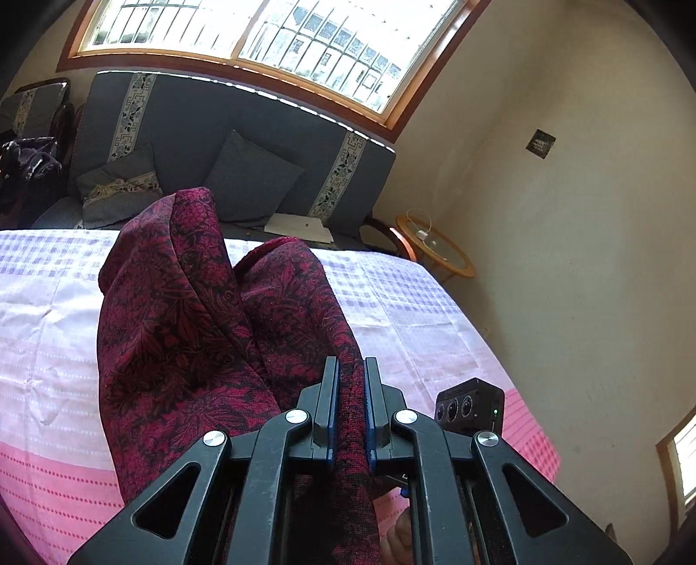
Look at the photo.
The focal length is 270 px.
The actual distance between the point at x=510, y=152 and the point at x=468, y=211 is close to fifty-five centimetres.
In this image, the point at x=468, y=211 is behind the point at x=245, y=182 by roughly seventy-six centimetres.
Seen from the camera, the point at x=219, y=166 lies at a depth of eighty-six centimetres.
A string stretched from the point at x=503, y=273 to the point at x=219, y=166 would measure one hundred sixty-three centimetres.
